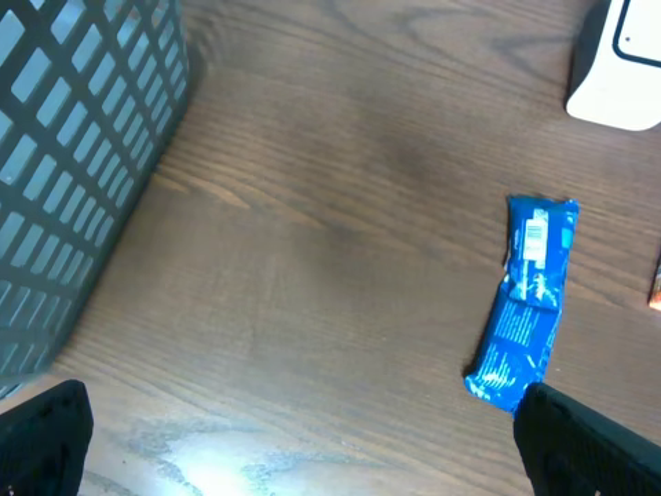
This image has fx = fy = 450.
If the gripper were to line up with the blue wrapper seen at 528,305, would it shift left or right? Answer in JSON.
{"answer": "right"}
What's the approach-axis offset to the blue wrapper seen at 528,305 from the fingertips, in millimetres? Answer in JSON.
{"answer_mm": 247}
